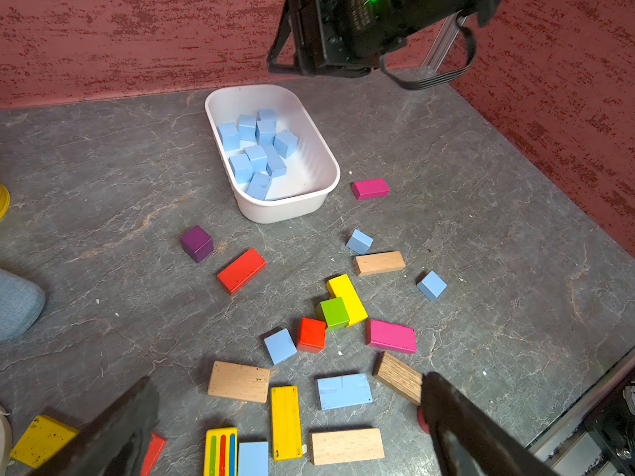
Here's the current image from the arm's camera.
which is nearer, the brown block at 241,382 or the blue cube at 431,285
The brown block, it seems.
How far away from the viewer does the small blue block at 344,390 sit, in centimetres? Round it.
Approximately 30 cm.
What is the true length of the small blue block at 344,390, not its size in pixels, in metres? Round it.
Looks like 0.06 m.
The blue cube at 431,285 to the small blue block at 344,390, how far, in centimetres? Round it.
Around 19 cm.
